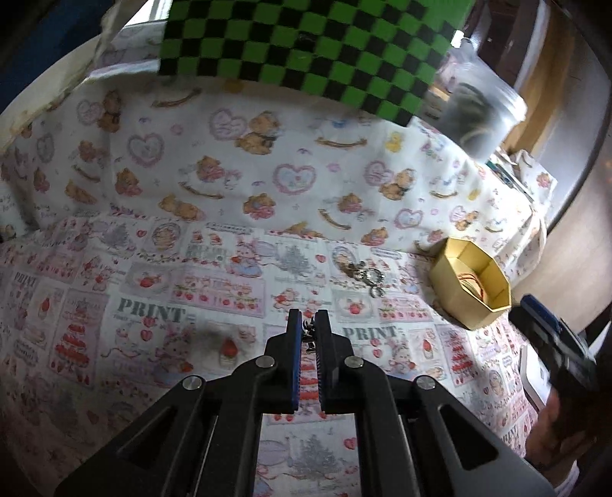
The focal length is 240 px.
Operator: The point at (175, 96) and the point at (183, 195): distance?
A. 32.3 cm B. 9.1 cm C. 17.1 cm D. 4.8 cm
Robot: B.
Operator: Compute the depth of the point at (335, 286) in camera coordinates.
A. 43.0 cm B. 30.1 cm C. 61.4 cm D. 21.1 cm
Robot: D.
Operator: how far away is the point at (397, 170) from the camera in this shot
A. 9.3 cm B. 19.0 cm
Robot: B.
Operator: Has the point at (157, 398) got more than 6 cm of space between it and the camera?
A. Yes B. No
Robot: A.
